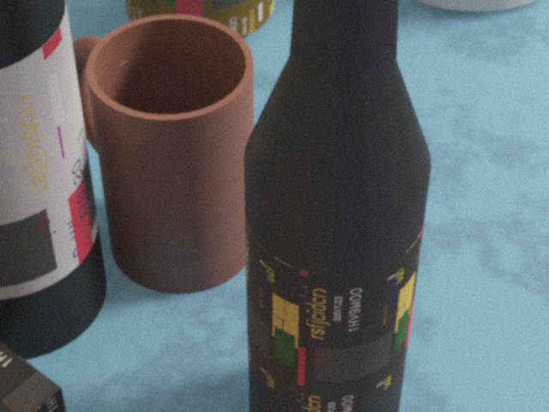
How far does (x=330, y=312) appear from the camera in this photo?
1.294 ft

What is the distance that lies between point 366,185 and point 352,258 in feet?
0.091

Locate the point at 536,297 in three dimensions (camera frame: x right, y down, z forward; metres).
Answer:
(0.114, 0.040, 0.525)

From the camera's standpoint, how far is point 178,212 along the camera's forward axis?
49.0cm

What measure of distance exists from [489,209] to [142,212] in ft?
0.555

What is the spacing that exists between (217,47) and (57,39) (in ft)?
0.333

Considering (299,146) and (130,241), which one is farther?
(130,241)

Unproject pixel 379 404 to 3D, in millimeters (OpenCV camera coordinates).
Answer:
(39, 73, 443)

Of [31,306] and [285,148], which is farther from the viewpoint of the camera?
[31,306]

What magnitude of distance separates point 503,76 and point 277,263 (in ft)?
0.933

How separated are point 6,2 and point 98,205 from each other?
0.192 m

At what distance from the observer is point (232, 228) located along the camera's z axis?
51.1cm

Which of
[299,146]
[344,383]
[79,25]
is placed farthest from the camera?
[79,25]

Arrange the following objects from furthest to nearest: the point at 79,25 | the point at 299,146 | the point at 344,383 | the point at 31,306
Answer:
the point at 79,25 > the point at 31,306 > the point at 344,383 > the point at 299,146

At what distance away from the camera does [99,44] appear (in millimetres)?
486

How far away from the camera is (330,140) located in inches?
13.90

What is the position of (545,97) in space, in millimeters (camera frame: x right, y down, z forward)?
(139, -56, 619)

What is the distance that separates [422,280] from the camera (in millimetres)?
532

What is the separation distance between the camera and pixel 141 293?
0.526 m

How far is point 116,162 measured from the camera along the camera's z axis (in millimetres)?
481

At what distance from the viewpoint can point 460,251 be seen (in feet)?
1.785

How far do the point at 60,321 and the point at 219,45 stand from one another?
0.430 feet

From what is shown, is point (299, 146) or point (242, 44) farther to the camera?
point (242, 44)
